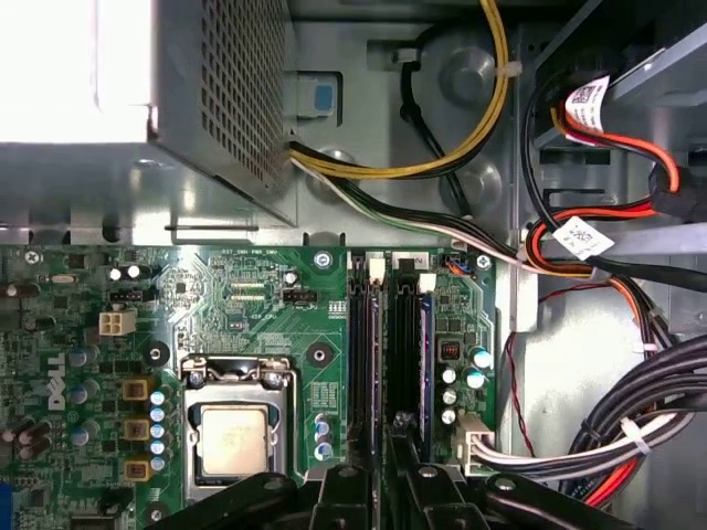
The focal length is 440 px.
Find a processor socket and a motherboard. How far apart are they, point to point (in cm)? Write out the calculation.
Processor socket: pixel (234, 431), depth ≈ 19.4 cm
Motherboard: pixel (170, 372), depth ≈ 19.8 cm
Gap across the image ≈ 3.9 cm
Depth gap = 19.8 − 19.4 = 0.4 cm
Total distance = √(gap across the image² + depth gap²) = √(3.9² + 0.4²) = 3.9 cm
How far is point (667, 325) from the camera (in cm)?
16.1
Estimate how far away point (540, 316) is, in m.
0.215
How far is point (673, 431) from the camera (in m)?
0.142
